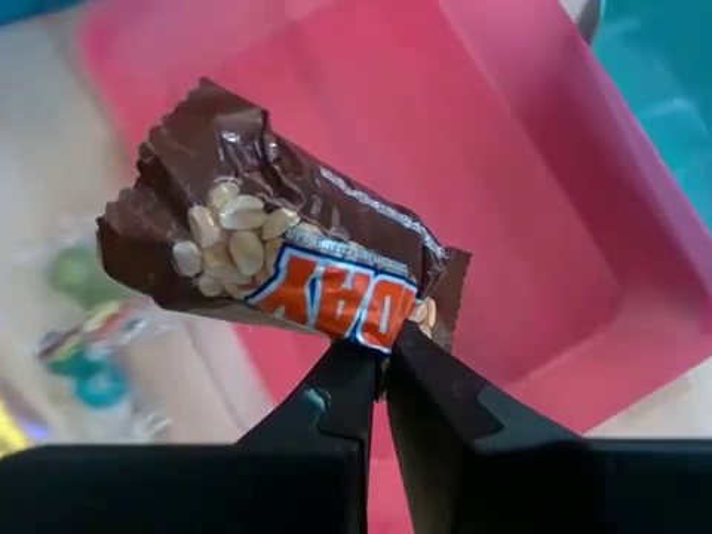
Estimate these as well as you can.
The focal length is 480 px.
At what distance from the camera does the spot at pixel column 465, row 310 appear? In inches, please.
10 inches.

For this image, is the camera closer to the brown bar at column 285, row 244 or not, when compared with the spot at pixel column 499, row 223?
Yes.

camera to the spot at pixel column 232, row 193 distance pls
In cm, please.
Its depth is about 8 centimetres.

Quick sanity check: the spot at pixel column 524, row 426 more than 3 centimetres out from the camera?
Yes.

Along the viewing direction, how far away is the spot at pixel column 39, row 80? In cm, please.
26 centimetres from the camera.

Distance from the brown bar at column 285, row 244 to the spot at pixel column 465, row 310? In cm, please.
approx 19 centimetres

